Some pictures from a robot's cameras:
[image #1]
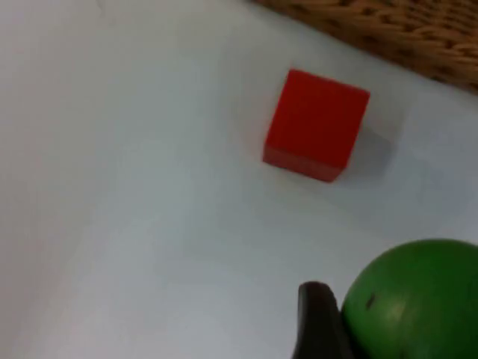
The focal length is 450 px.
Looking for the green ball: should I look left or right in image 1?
right
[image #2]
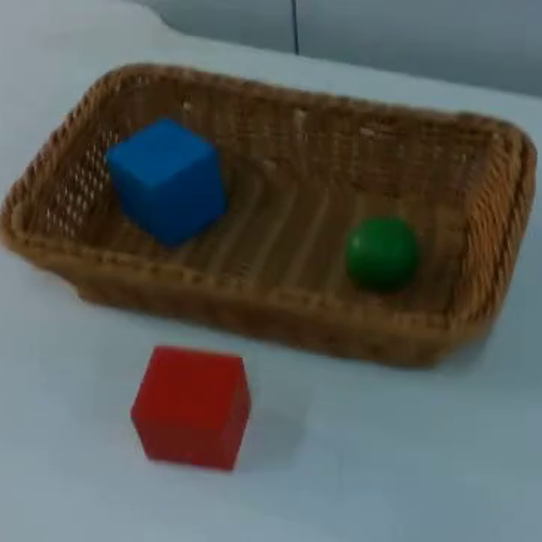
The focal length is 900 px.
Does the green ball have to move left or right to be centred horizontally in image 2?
left
